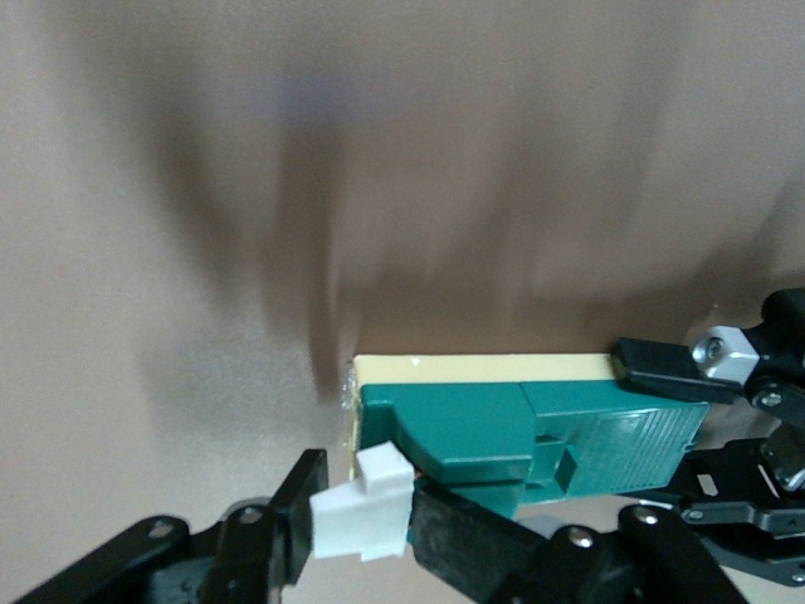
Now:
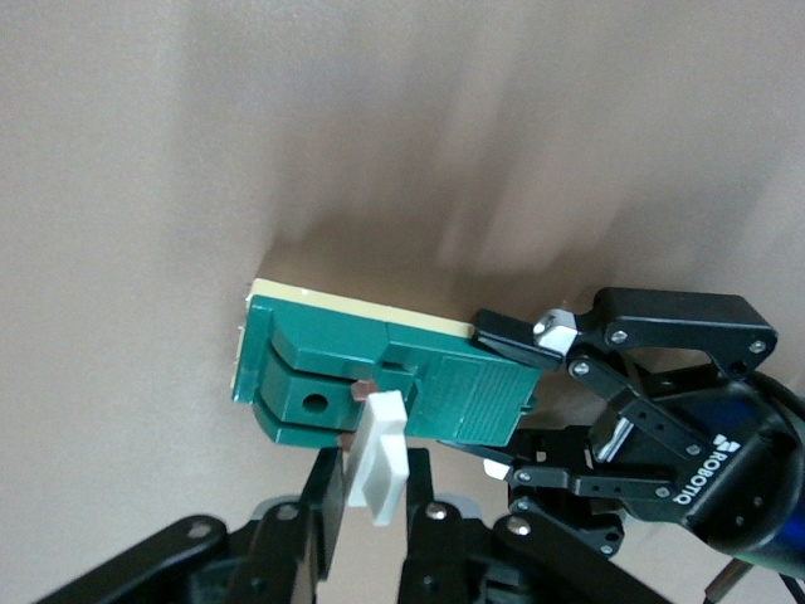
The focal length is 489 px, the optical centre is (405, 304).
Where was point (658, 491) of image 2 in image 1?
out of view
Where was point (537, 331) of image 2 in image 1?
[699, 357]
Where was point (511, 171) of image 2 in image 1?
[646, 174]
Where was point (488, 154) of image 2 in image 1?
[618, 159]
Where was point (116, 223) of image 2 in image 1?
[186, 332]
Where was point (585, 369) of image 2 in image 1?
[776, 399]
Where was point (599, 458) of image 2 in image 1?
[789, 486]
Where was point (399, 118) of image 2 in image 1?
[505, 141]
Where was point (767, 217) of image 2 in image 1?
out of view
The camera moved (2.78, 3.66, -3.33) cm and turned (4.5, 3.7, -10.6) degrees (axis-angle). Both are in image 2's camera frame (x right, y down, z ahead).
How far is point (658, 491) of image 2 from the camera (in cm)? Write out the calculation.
Match in image 1: out of view, so can't triangulate
Depth ≈ 20.1 cm
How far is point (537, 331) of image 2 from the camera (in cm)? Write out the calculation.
Match in image 1: (699, 357)
Lens distortion: small
Corrected for the turn = (699, 357) rotated by (-4.5, -3.7, 10.6) degrees = (644, 443)
Disparity in y = 443 - 331 = 112 px
Pixels from centre = 443 - 304 = 139 px
Depth = (focal length × move down - pixels from centre × move ahead) / disparity = (489 × 3.66 - 139 × (-3.33)) / 112 = (1789.74 - (-462.87)) / 112 = 2252.61 / 112 = 20.1 cm
